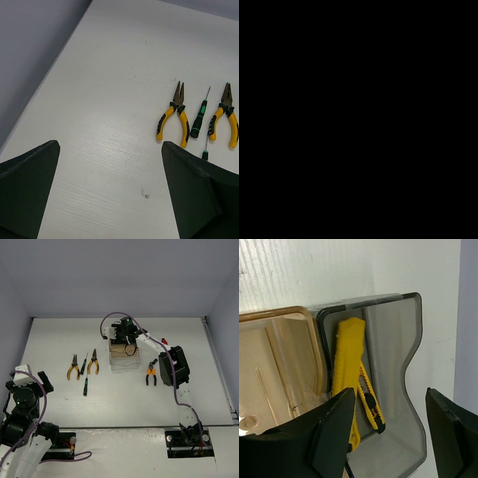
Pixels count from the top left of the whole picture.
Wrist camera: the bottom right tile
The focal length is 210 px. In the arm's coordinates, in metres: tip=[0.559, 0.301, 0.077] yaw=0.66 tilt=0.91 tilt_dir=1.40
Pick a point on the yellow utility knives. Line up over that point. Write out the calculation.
Yellow utility knives: pixel (349, 356)
Spot straight below the gripper: (340, 370)
Error right in the image ≈ -0.025 m (measured parallel to the ground, though from here the point appears right of the landing spot)
Error up in the image ≈ 0.030 m
Image right, in the arm's axes = (cos(yaw), sin(yaw)) = (cos(0.66), sin(0.66)) = (0.790, 0.613)
Image up, in the arm's axes = (-sin(yaw), cos(yaw)) = (-0.613, 0.790)
Move = error right · image right + error up · image up = -0.025 · (0.790, 0.613) + 0.030 · (-0.613, 0.790) = (-0.038, 0.008) m
Goal = tip + move = (0.559, 0.301) + (-0.038, 0.008) = (0.521, 0.309) m
Length of the move = √((-0.038)² + 0.008²) = 0.039 m
Lined up before moving (within 0.02 m)? 0.039 ≥ 0.02, so no
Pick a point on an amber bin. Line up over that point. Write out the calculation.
Amber bin: pixel (268, 348)
Spot straight below the gripper: (340, 370)
Error right in the image ≈ -0.057 m
Error up in the image ≈ 0.030 m
Image right, in the arm's axes = (cos(yaw), sin(yaw)) = (cos(0.66), sin(0.66)) = (0.790, 0.613)
Image up, in the arm's axes = (-sin(yaw), cos(yaw)) = (-0.613, 0.790)
Move = error right · image right + error up · image up = -0.057 · (0.790, 0.613) + 0.030 · (-0.613, 0.790) = (-0.063, -0.011) m
Goal = tip + move = (0.559, 0.301) + (-0.063, -0.011) = (0.496, 0.290) m
Length of the move = √((-0.063)² + (-0.011)²) = 0.064 m
Lined up before moving (within 0.02 m)? 0.064 ≥ 0.02, so no
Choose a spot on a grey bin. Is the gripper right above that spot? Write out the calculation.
Grey bin: pixel (402, 337)
Spot straight below the gripper: (340, 370)
Error right in the image ≈ 0.078 m
Error up in the image ≈ 0.022 m
Image right, in the arm's axes = (cos(yaw), sin(yaw)) = (cos(0.66), sin(0.66)) = (0.790, 0.613)
Image up, in the arm's axes = (-sin(yaw), cos(yaw)) = (-0.613, 0.790)
Move = error right · image right + error up · image up = 0.078 · (0.790, 0.613) + 0.022 · (-0.613, 0.790) = (0.048, 0.065) m
Goal = tip + move = (0.559, 0.301) + (0.048, 0.065) = (0.607, 0.366) m
Length of the move = √(0.048² + 0.065²) = 0.081 m
Lined up (within 0.02 m)? 0.081 ≥ 0.02, so no
